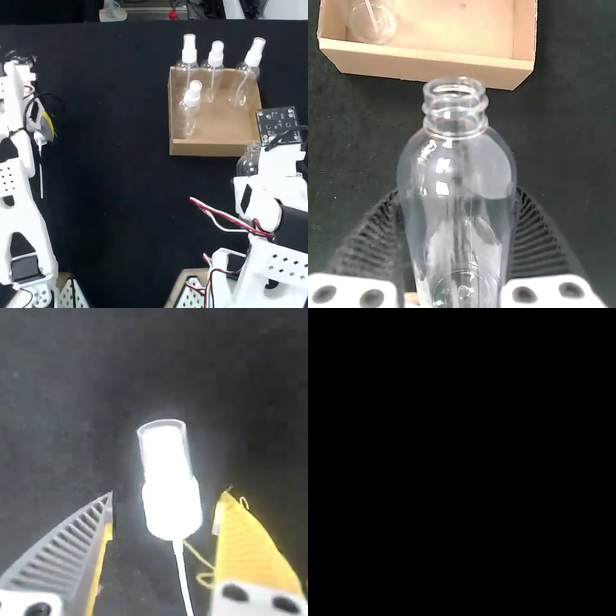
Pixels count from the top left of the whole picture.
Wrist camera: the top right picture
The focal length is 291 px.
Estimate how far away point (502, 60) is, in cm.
20.9
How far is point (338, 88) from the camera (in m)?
0.241
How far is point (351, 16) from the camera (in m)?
0.246
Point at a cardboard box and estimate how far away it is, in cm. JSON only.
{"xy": [421, 63], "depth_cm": 20.8}
